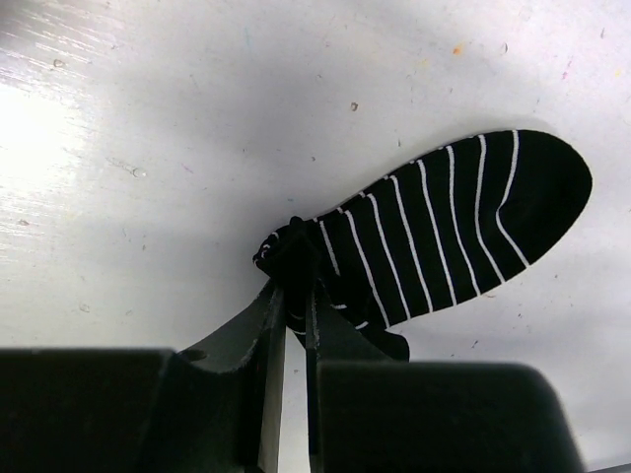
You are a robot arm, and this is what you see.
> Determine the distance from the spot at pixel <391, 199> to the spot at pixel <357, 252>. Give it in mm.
26
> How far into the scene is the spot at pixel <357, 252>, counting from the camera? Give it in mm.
162
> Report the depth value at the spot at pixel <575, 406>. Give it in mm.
341
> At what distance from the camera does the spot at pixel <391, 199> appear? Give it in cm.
15.6
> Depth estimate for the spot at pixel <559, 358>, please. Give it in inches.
11.2
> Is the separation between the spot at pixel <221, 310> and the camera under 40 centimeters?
Yes.
